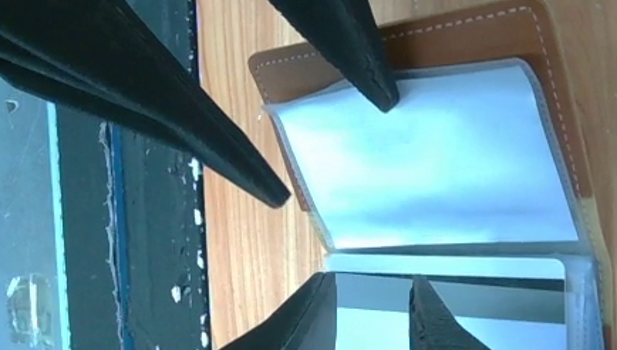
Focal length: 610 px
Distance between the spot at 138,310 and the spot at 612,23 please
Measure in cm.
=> 26.4 centimeters
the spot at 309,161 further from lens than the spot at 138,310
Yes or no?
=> no
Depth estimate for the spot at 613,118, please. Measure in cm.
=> 16.9 centimeters
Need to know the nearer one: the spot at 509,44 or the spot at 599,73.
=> the spot at 509,44
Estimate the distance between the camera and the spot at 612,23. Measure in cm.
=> 17.0 centimeters
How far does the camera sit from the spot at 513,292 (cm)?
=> 17.4 centimeters
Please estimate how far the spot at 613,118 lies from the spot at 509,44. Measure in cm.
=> 4.8 centimeters
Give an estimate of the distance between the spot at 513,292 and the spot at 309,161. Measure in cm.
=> 8.0 centimeters
